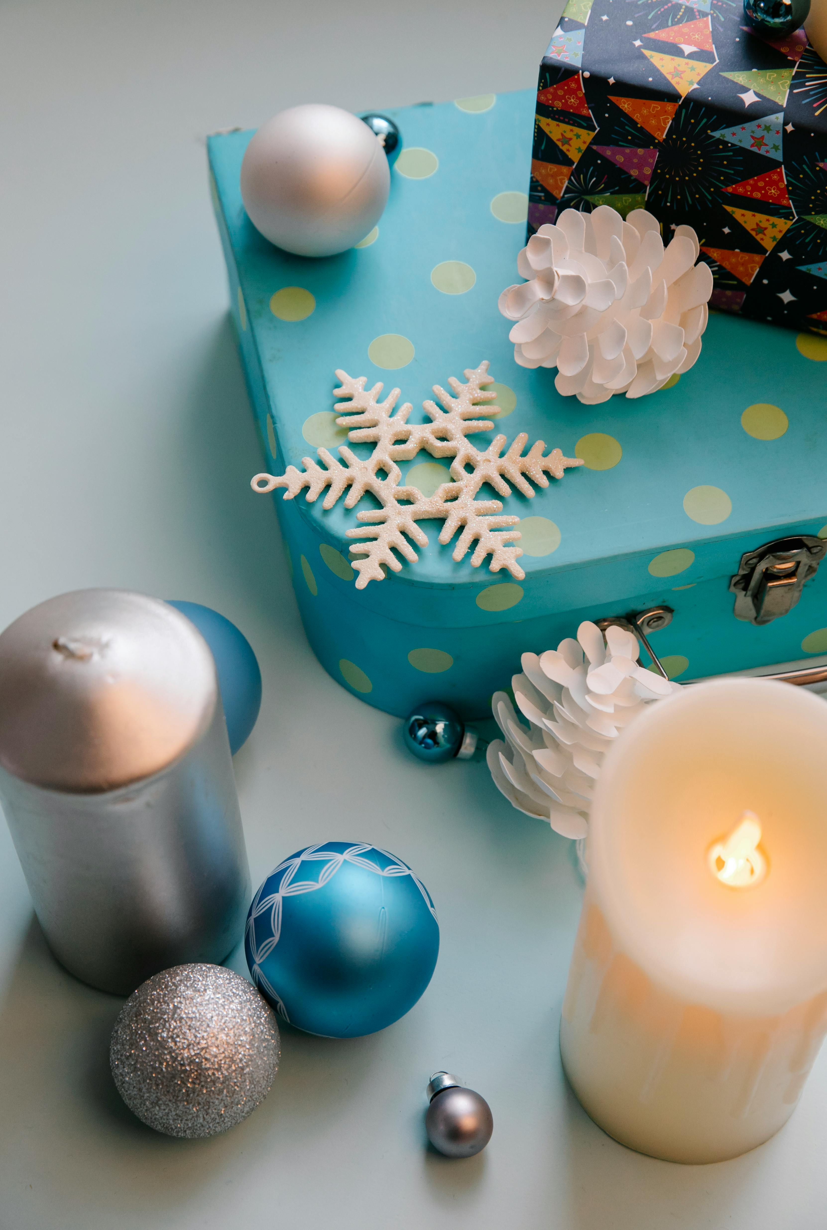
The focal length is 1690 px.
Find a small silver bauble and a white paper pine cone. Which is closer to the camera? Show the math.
Small silver bauble: pixel (195, 1051), depth: about 48.4 cm
White paper pine cone: pixel (608, 304), depth: about 56.5 cm
Depths: 48.4 < 56.5
Closer to the camera: small silver bauble
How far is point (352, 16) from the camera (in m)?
0.81
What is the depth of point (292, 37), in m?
0.81
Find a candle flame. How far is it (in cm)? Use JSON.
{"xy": [738, 855], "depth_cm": 42.4}
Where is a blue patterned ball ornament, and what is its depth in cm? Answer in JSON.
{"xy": [342, 940], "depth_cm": 50.0}
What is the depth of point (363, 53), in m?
0.80
